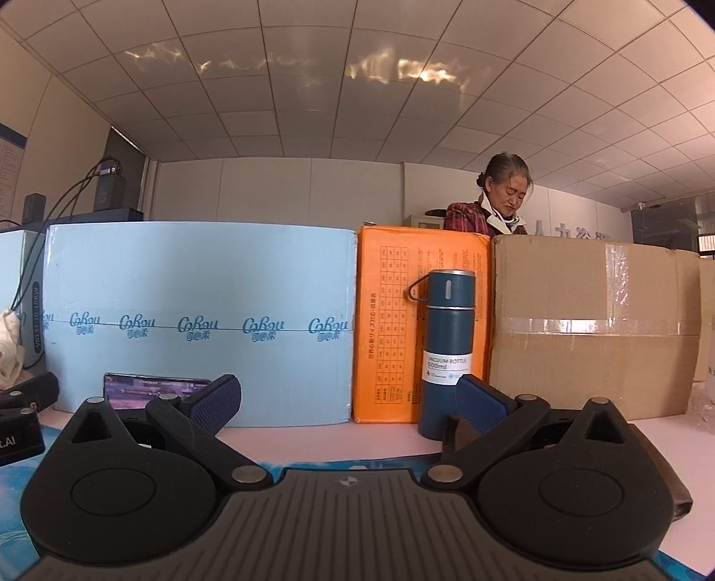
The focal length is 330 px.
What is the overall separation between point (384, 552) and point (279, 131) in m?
3.88

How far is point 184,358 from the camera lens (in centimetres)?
40.1

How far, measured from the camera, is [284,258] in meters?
0.44

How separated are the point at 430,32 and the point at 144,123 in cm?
297.2

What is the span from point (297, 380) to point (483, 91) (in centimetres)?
295.8

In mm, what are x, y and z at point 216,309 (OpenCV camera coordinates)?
(-167, 16, 414)

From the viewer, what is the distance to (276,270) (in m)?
0.44

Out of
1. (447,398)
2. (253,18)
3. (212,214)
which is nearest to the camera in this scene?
(447,398)

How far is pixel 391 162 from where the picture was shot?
13.752ft

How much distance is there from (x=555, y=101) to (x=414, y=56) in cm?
139.1

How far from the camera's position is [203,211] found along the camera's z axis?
400.1 cm

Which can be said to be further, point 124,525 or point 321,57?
point 321,57

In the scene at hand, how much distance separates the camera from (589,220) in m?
4.24

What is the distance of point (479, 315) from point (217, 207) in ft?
13.72

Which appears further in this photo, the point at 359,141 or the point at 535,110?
the point at 359,141

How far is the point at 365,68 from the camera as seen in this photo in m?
2.19

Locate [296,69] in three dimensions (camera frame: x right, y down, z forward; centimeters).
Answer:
(-39.4, -182.8, 221.2)

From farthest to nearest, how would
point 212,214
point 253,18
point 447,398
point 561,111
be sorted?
1. point 212,214
2. point 561,111
3. point 253,18
4. point 447,398

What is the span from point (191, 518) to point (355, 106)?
3.34 m

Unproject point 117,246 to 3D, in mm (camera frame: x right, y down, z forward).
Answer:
(-309, -70, 374)

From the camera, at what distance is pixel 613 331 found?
38.0 cm

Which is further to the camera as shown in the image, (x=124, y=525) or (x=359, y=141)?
(x=359, y=141)

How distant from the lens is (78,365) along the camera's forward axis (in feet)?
1.17
